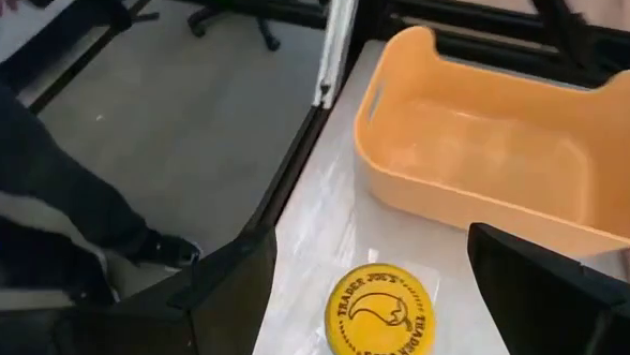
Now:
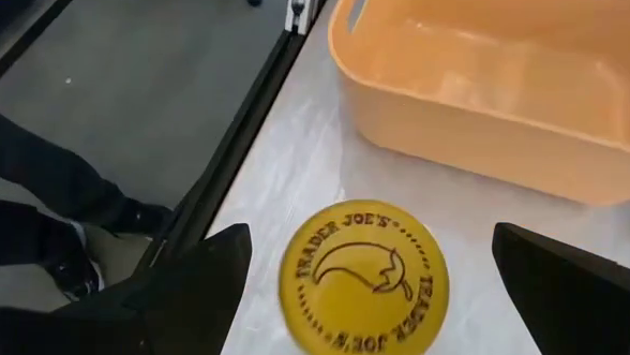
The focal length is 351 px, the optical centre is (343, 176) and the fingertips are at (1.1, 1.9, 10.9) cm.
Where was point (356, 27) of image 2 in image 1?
[373, 117]
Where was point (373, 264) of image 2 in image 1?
[386, 307]
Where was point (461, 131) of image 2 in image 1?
[453, 204]
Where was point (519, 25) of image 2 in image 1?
[503, 108]
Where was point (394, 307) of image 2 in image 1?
[400, 335]
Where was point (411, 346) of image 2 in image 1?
out of view
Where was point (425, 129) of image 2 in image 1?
[426, 200]
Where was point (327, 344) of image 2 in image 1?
out of view
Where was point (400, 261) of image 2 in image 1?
[403, 305]
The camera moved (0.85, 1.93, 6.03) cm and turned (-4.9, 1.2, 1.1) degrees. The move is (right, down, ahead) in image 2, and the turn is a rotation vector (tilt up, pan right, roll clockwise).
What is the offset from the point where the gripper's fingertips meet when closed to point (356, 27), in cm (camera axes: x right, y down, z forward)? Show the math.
In image 1: (373, 117)
Lens distortion: small
Without the rotation = (373, 117) rotated by (4.9, -1.2, -1.1) degrees = (365, 85)
Disparity in y = 85 - 27 = 58 px
Pixels from centre = 85 - 176 = -91 px
Depth = (focal length * move down - pixels from centre * move ahead) / disparity = (351 * 1.93 - (-91) * 6.03) / 58 = (677.43 - (-548.73)) / 58 = 1226.16 / 58 = 21.1 cm
Right of the camera = (x - centre x) * depth / focal length = (356 - 343) * 21.1 / 351 = 0.8 cm
Down from the camera = (y - centre y) * depth / focal length = (27 - 176) * 21.1 / 351 = -9.0 cm
Offset = (right, down, depth) - fingertips = (0.8, -9.0, 21.1) - (1.1, 1.9, 10.9) = (-0.3, -10.9, 10.2) cm
Between the fingers? no
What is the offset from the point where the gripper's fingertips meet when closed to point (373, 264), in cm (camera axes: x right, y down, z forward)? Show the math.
In image 1: (386, 307)
Lens distortion: small
Without the rotation = (386, 307) rotated by (4.9, -1.2, -1.1) degrees = (380, 273)
Disparity in y = 273 - 264 = 9 px, too small to triangulate
Depth ≈ 9.9 cm
Right of the camera = (x - centre x) * depth / focal length = (373 - 343) * 9.9 / 351 = 0.8 cm
Down from the camera = (y - centre y) * depth / focal length = (264 - 176) * 9.9 / 351 = 2.5 cm
Offset = (right, down, depth) - fingertips = (0.8, 2.5, 9.9) - (1.1, 1.9, 10.9) = (-0.3, 0.6, -1.0) cm
Between the fingers? yes
